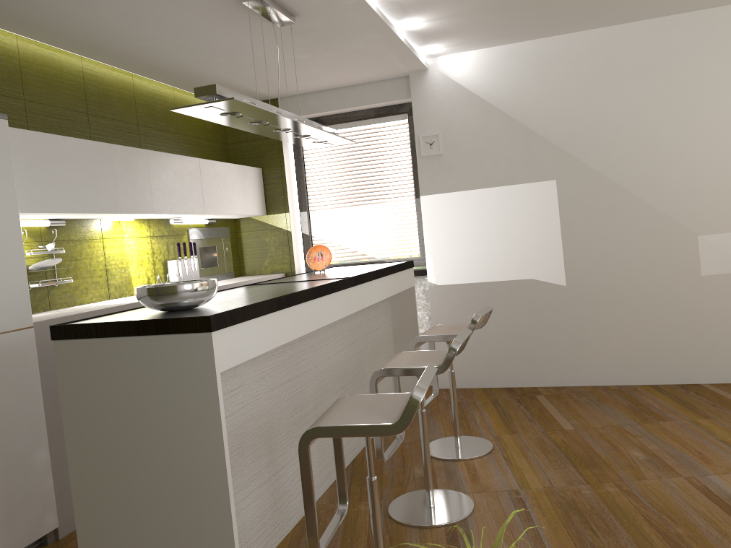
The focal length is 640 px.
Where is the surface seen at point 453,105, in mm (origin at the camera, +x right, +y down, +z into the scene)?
(722, -1373, 5224)

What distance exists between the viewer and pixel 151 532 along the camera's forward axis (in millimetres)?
2249

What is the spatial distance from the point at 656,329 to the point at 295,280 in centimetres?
290

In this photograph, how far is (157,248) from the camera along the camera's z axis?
4.84 m

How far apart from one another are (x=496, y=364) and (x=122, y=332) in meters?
3.68

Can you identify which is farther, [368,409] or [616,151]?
[616,151]

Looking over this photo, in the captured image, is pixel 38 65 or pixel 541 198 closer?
pixel 38 65

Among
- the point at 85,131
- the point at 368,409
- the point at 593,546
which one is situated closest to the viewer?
the point at 368,409

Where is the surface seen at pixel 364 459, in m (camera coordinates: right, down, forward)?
(-0.01, 1.13, 3.89)

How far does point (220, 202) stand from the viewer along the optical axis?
5.13 meters

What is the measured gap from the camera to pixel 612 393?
15.8ft

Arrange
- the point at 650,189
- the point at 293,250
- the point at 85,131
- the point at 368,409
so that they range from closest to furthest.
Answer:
the point at 368,409, the point at 85,131, the point at 650,189, the point at 293,250

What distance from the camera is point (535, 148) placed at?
199 inches

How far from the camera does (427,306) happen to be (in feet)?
18.2

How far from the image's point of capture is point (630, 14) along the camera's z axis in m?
4.58

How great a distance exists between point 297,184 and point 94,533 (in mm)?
4075

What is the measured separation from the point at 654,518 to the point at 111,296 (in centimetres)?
347

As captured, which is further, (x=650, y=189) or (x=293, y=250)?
(x=293, y=250)

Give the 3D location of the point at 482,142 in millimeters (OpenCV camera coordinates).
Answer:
(949, -1063, 5179)

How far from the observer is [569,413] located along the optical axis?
443 cm

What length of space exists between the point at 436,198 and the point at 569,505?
291cm

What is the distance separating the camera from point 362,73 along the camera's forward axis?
17.0ft

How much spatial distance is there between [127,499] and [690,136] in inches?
176
